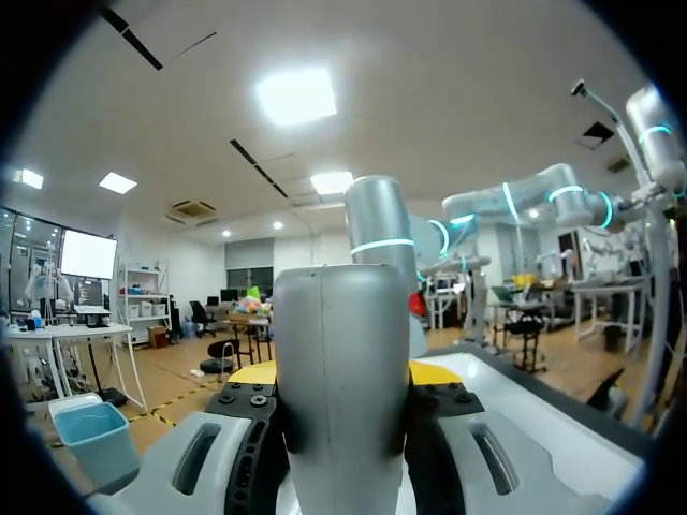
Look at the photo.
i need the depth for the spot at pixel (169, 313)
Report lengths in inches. 139.6
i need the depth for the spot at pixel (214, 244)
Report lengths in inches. 212.7
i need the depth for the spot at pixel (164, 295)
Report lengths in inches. 139.6
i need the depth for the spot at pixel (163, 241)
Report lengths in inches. 146.6
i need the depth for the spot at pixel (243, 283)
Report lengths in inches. 208.7
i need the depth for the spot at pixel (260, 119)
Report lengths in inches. 68.6
